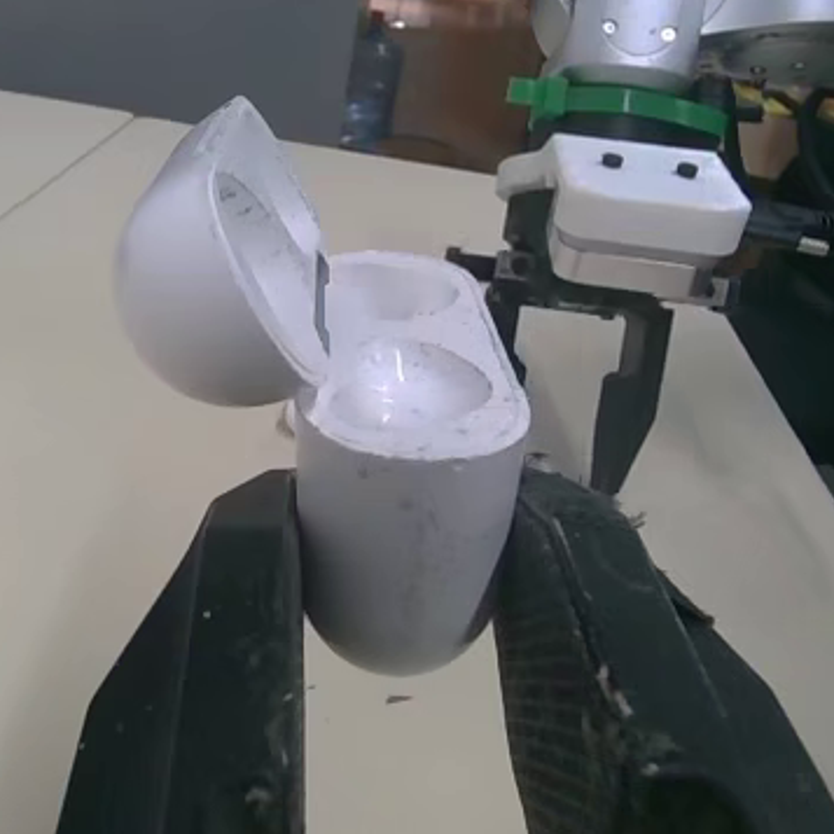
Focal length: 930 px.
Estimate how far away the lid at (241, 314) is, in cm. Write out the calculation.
Actual span ~ 2.2 cm
Opposite edges: (168, 162), (281, 398)
Apparent span = sqrt((281 - 168)**2 + (398 - 162)**2) = 262 px
Depth = focal length * actual span / apparent span = 930 * 2.2 / 262 = 7.8 cm
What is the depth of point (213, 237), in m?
0.073
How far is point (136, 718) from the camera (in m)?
0.063
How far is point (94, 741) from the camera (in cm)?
6.2
